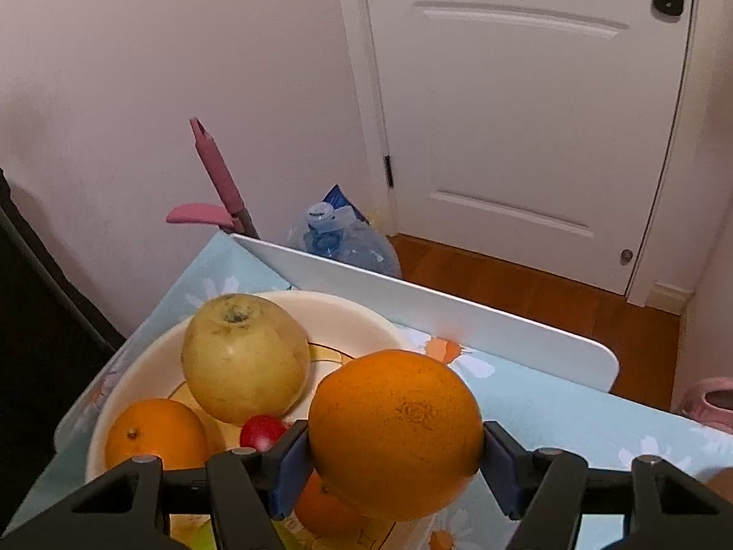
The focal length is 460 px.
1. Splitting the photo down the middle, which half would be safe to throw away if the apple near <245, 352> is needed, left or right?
right
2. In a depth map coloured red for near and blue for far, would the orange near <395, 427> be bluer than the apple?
no
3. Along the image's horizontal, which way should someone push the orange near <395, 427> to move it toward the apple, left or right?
left
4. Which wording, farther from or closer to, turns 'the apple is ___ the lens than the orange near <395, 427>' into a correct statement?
farther from
